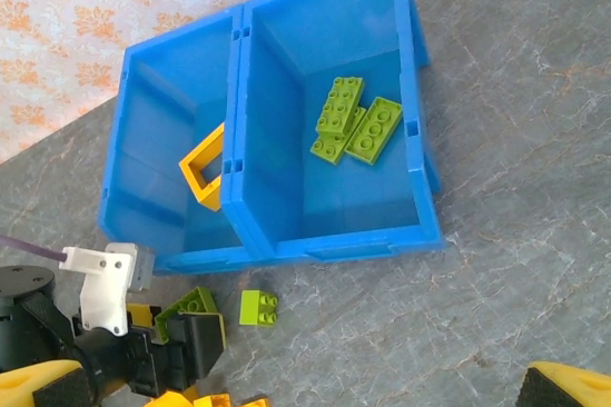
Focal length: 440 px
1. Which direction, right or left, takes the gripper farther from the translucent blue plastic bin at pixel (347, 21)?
Left.
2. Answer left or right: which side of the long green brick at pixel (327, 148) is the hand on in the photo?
Left.
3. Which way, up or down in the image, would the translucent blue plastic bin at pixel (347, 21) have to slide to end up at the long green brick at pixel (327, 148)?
Down.
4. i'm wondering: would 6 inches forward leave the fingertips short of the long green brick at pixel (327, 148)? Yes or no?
Yes.
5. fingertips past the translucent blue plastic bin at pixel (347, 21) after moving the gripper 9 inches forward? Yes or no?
No.
